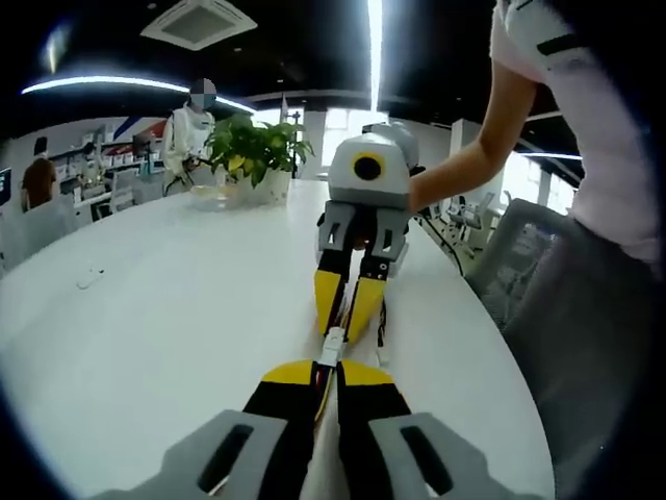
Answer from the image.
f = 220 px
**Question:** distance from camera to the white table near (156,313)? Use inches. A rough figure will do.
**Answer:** 7 in

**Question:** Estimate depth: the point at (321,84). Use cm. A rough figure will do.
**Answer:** 363 cm

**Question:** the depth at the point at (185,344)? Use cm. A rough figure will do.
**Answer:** 16 cm

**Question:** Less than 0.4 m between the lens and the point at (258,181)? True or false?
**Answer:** false

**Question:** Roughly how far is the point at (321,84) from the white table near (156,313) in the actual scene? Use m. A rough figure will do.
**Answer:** 5.09 m

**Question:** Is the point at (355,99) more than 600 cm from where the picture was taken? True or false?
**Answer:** false

